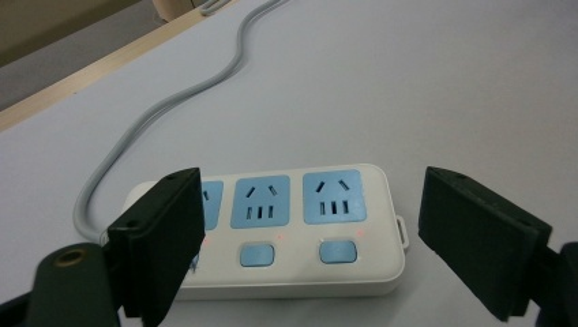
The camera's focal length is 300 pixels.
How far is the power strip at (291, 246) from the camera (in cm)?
17.4
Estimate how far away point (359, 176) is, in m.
0.18
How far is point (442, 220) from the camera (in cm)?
8.7
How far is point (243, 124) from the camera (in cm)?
26.5
